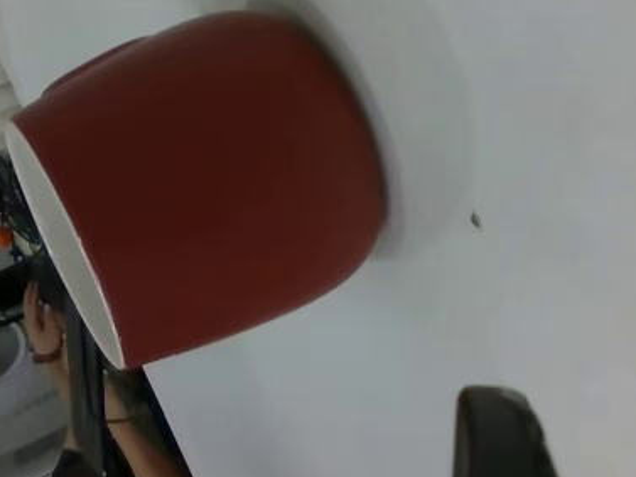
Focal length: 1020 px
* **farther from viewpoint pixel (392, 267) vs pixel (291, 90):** pixel (392, 267)
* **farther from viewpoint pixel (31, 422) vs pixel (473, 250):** pixel (31, 422)
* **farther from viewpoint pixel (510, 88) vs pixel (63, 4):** pixel (63, 4)
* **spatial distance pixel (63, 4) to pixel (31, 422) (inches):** 117.2
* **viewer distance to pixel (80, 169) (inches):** 10.2
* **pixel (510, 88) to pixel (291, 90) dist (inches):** 2.9
